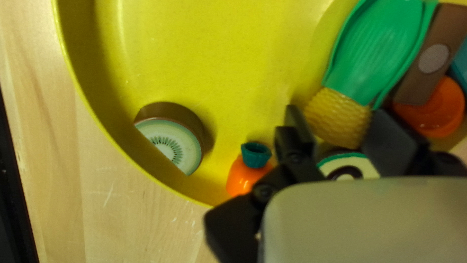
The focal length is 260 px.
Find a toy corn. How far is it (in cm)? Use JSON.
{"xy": [337, 116], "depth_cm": 14.6}
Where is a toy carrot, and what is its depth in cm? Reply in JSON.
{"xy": [248, 178], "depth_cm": 16.8}
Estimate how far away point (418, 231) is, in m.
0.063
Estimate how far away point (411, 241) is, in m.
0.061
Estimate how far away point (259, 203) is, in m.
0.097
